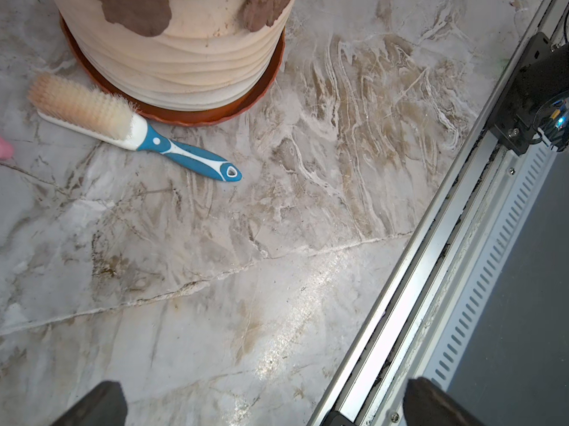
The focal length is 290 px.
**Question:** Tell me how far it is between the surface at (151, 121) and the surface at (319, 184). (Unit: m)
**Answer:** 0.189 m

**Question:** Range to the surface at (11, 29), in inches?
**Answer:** 10.4 in

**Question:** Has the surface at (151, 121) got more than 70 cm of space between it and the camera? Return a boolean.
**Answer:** false

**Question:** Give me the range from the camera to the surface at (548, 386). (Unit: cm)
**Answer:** 39.2 cm

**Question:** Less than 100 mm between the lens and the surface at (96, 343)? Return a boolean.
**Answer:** false

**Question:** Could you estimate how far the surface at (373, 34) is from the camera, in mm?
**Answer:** 403 mm

